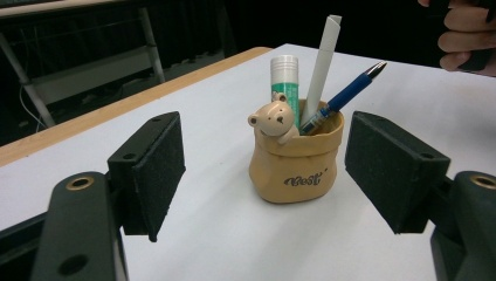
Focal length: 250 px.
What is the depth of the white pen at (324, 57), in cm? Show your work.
Actual span: about 9.1 cm
Edge pixels: (308, 120), (335, 16)
Span in the image = sqrt((335 - 308)^2 + (120 - 16)^2) = 107 px
Depth = focal length * actual span / span in the image = 250 * 9.1 / 107 = 21.3 cm
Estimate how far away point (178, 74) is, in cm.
226.2
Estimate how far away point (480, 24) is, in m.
0.232
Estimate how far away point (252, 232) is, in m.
0.222
